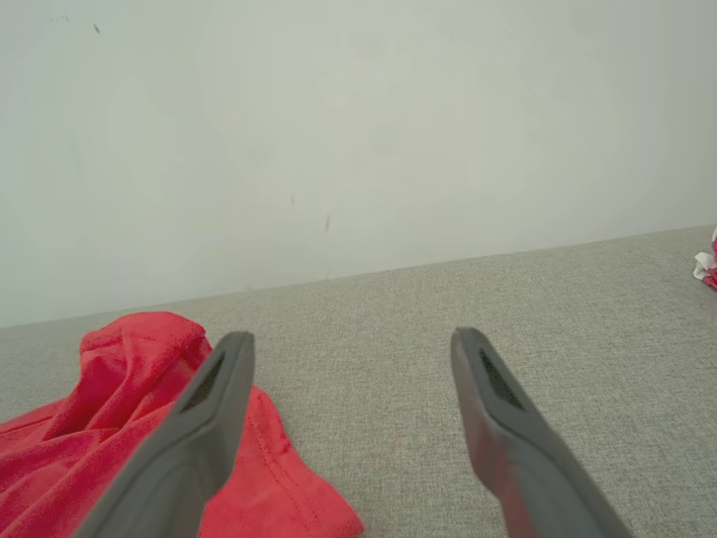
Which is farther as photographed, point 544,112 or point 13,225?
point 13,225

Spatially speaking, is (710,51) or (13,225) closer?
(710,51)

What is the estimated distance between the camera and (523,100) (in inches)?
20.41

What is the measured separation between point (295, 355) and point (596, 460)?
184 millimetres

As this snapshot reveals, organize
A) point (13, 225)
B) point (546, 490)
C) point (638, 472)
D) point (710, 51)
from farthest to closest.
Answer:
point (13, 225), point (710, 51), point (638, 472), point (546, 490)

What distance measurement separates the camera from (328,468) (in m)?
0.219

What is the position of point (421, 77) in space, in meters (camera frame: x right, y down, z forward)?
(0.063, -0.191, 0.521)

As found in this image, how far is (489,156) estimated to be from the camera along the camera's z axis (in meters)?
0.542

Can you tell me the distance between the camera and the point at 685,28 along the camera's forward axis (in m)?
0.478

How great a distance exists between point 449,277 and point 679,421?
0.203 m

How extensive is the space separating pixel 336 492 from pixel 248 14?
48.2 centimetres

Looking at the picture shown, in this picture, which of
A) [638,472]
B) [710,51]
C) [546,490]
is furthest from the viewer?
[710,51]

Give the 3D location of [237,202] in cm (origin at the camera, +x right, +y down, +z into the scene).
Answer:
(-14.1, -7.6, 59.3)

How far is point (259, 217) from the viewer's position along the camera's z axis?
59.7cm

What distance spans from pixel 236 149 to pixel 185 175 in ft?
0.229

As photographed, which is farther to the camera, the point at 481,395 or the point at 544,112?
the point at 544,112

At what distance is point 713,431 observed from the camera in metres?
0.199

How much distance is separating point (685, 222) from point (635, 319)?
0.333 metres

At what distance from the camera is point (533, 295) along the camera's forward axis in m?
0.333

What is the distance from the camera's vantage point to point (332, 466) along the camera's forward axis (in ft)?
0.721

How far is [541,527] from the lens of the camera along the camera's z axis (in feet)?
0.207

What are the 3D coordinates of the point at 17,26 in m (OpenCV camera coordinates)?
(-0.357, -0.253, 0.547)

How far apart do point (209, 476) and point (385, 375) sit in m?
0.201
